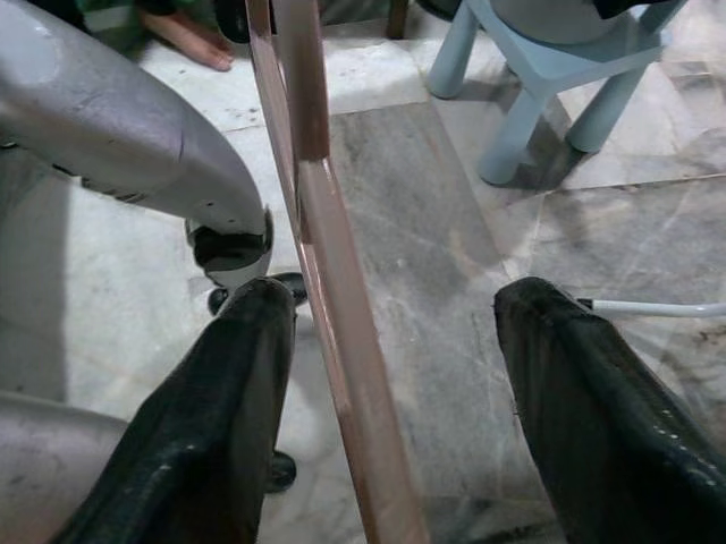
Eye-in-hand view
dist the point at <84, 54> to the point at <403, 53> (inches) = 38
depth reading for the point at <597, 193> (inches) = 39
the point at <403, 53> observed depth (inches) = 44
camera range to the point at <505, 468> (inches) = 30
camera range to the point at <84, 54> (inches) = 11
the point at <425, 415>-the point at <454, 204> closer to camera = point at <425, 415>
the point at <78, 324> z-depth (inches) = 33
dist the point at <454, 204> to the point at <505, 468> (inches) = 20
